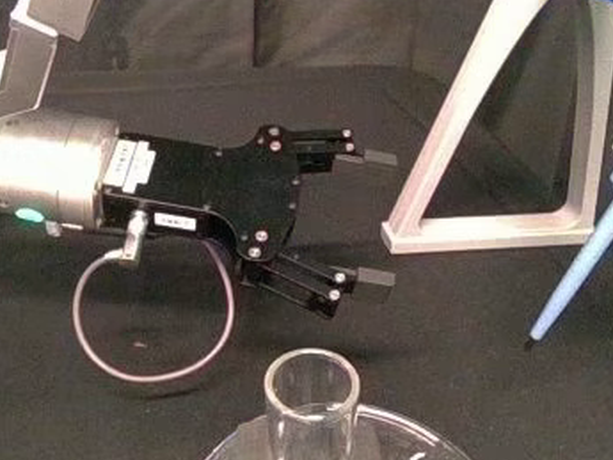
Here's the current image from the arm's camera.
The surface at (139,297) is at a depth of 0.443 metres.
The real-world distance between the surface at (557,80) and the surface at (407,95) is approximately 0.192 metres.
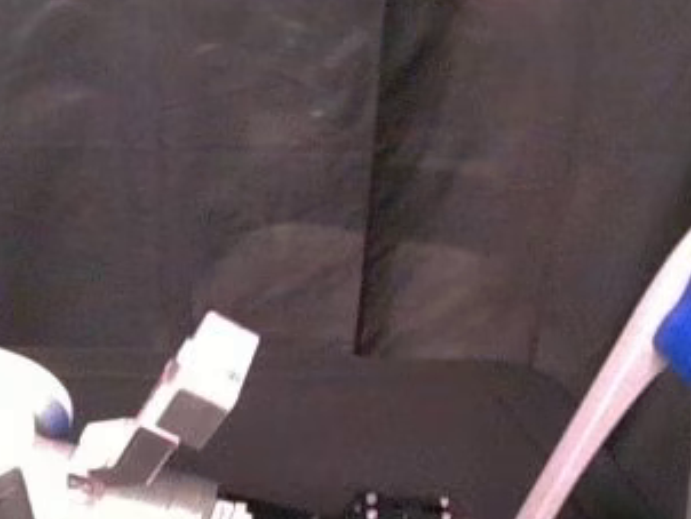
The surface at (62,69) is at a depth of 0.762 metres.
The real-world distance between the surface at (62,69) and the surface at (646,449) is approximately 0.678 metres.
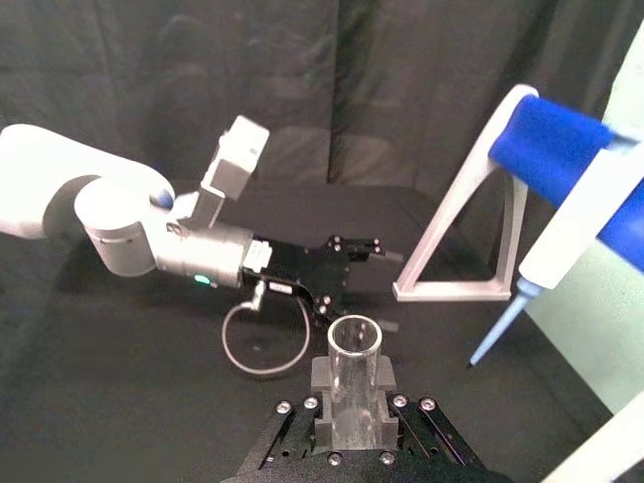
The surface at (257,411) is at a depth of 0.367 metres.
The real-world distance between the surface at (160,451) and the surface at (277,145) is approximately 0.557 metres.
